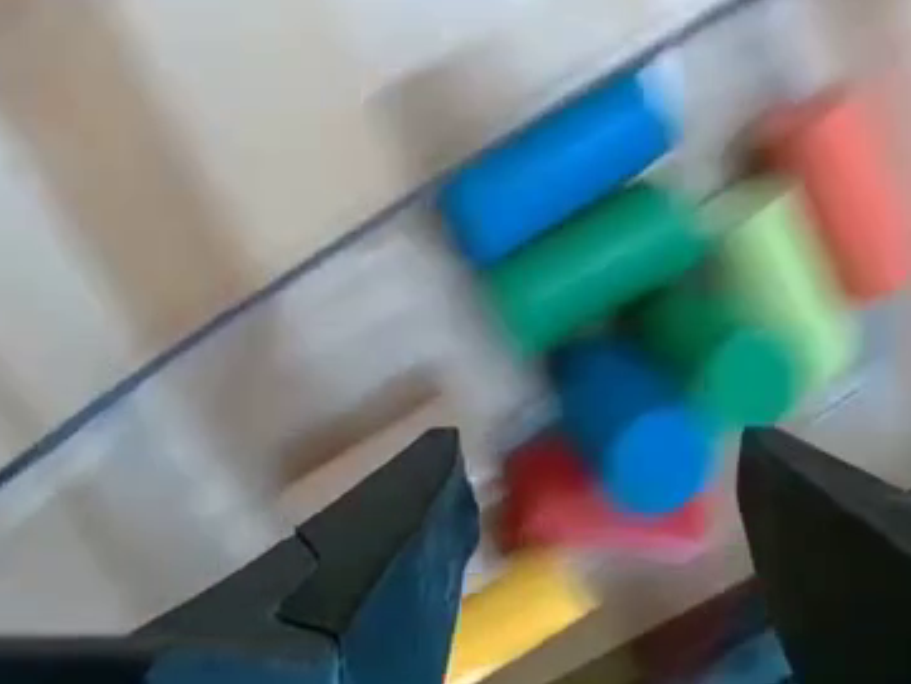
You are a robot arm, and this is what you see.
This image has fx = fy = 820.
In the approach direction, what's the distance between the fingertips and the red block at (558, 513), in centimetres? about 11.6 centimetres
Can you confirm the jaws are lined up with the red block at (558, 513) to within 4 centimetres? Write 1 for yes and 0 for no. 0
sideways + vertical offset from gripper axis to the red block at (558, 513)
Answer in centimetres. left 0.5 centimetres / down 8.6 centimetres
